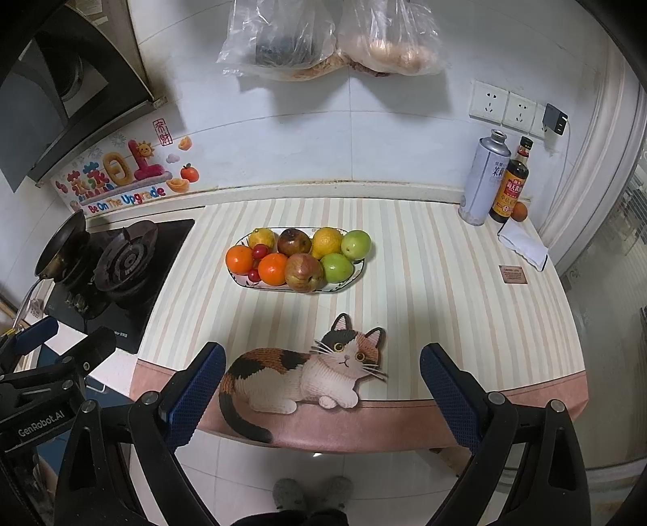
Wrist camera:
Give me the range from the camera to pixel (419, 456). Give it in centimetres.
Answer:
84 centimeters
Answer this for the image: pixel (265, 209) closer to the camera than pixel (353, 84)?
Answer:
no
If you measured straight from pixel (474, 394) to pixel (265, 209) with a ruler, what would you get in centimetres?
Answer:
63 centimeters
What depth does the camera see pixel (231, 109) at in centimetres?
Answer:
44 centimeters
If you stretched a string from pixel (130, 382) straight to pixel (353, 84), how long would it be in centimetres?
Answer:
76 centimeters
